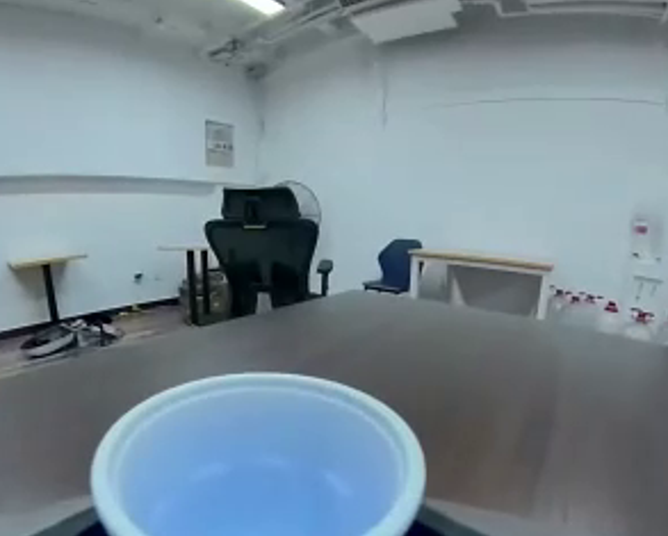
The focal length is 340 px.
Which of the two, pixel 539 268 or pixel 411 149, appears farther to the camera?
pixel 411 149

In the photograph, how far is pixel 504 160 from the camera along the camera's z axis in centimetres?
299.4

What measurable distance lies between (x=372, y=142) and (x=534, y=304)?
2.18 m

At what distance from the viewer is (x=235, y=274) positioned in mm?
1577

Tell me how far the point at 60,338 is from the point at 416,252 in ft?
9.10

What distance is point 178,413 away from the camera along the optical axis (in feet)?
0.24

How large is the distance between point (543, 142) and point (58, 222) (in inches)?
168.29

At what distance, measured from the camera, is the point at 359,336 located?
1.371 feet

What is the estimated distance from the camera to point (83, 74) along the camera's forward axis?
254.0cm

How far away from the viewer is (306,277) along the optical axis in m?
1.64

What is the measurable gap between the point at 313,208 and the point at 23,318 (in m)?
3.12

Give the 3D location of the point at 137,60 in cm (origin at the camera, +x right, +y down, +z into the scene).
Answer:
(-186.3, -220.4, 296.5)

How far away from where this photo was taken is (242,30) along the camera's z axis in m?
3.20

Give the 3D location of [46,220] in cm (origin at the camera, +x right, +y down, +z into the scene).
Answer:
(-249.4, -52.9, 242.5)

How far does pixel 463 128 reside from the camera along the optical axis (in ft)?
10.36

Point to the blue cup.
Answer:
(258,514)

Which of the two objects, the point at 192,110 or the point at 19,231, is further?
the point at 192,110

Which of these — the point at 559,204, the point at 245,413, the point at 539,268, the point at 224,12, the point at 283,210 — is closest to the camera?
the point at 245,413
